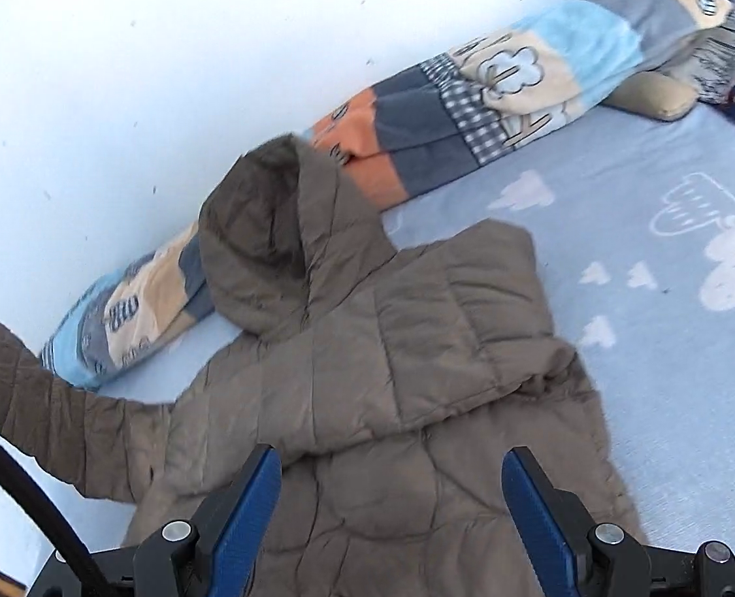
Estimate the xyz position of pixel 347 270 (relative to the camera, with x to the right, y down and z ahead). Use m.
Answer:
(-0.024, -0.033, 0.470)

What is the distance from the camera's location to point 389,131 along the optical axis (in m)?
0.59

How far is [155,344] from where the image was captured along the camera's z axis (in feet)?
2.58

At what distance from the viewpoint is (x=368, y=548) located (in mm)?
217

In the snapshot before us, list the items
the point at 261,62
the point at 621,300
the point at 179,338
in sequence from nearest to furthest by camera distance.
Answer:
the point at 621,300 < the point at 179,338 < the point at 261,62

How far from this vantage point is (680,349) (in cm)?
21.9

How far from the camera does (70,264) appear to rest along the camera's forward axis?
1.08 meters

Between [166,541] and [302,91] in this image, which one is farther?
[302,91]

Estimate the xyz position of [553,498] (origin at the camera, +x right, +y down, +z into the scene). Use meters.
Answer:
(0.043, 0.046, 0.077)

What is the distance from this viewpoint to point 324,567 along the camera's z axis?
22.1cm

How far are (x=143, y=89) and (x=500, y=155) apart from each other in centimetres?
97.5

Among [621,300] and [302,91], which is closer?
[621,300]

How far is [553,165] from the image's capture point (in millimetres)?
493

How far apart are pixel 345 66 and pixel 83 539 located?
3.862 ft

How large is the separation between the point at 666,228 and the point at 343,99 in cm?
87.4

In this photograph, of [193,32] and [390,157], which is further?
[193,32]

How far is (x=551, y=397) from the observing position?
237mm

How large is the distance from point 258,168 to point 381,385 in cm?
41.6

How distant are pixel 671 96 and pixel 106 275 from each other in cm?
155.8

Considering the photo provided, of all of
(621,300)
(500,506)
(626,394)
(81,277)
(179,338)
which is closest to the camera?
(500,506)

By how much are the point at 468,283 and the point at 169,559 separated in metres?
0.29

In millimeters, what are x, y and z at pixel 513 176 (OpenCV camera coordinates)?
(204, -179, 525)

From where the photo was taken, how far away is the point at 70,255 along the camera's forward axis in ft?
3.59
